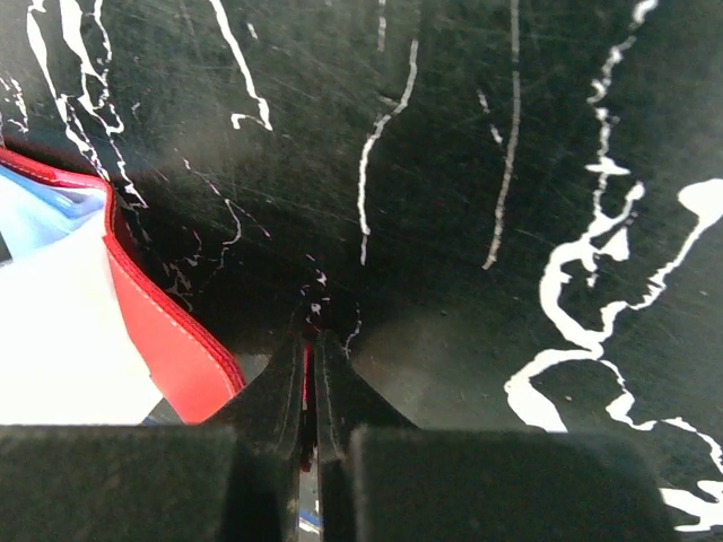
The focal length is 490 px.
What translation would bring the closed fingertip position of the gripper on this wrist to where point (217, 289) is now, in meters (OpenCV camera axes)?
(-0.032, -0.014, 0.010)

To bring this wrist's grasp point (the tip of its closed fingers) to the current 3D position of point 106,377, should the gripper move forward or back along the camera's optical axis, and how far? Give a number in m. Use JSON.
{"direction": "forward", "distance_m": 0.029}

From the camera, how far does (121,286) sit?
0.463ft

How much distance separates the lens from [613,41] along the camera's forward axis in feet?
0.232

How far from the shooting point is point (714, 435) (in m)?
0.112

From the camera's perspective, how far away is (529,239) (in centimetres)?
9.8

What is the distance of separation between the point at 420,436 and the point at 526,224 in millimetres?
71

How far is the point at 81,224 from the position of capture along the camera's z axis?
0.146 m

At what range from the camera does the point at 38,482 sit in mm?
29

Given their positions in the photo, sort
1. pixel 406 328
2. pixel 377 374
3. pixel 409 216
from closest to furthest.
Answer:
pixel 409 216 → pixel 406 328 → pixel 377 374

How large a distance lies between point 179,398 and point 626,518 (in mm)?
163

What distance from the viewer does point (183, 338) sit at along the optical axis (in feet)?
0.440

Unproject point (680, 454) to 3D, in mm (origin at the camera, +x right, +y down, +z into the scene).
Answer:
(75, 43, 121)

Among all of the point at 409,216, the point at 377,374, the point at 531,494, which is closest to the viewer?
the point at 531,494

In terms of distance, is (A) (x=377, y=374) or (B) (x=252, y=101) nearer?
(B) (x=252, y=101)

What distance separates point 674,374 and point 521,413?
0.134 feet

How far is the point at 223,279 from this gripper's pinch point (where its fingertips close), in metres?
0.034

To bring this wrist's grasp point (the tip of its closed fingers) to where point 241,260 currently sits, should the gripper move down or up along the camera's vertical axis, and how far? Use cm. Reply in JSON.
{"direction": "up", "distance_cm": 2.4}

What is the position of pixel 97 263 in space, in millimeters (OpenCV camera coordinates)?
(-81, -2, 143)

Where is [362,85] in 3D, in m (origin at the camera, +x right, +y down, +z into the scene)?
(0.000, -0.034, 0.090)

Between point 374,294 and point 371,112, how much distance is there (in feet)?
0.163

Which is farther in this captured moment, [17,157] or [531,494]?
[17,157]

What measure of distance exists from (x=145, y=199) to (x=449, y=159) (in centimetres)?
9.4

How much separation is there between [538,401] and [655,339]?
0.036 m

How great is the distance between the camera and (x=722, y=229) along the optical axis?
82 mm

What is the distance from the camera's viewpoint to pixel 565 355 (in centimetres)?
11.4

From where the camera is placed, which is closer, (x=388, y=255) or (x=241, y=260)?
(x=388, y=255)
